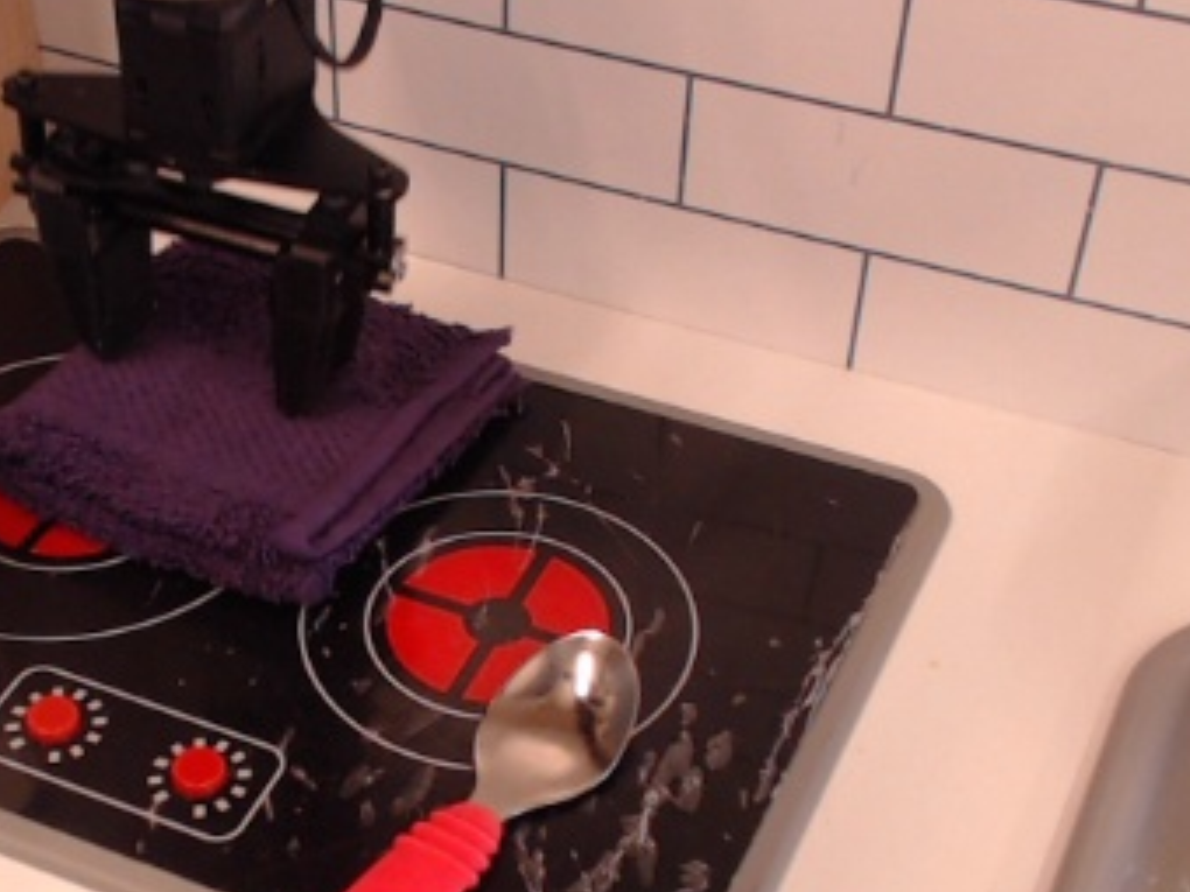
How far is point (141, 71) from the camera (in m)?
0.478
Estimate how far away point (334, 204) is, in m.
0.495
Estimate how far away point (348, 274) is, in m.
0.500
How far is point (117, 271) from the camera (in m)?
0.535
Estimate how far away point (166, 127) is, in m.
0.486
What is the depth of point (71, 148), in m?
0.510
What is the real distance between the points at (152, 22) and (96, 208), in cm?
5.7
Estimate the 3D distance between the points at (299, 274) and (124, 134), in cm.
5.2
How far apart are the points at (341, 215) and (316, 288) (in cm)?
1.8
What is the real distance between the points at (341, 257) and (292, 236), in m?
0.013
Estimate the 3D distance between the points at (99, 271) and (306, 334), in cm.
6.0
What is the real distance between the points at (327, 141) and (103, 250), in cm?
6.8
